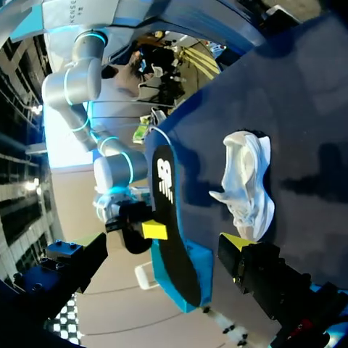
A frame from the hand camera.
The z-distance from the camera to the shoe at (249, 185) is 28.6 cm.
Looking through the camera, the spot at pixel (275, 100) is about 29.1 cm away.
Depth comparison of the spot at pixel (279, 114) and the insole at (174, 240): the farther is the spot at pixel (279, 114).
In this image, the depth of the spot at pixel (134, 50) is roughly 181.2 cm.
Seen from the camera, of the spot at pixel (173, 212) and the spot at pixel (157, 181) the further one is the spot at pixel (157, 181).
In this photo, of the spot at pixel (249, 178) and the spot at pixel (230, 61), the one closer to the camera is the spot at pixel (249, 178).
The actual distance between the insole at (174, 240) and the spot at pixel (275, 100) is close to 38.7 cm.
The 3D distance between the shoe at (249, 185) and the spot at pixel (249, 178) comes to 1.3 cm.
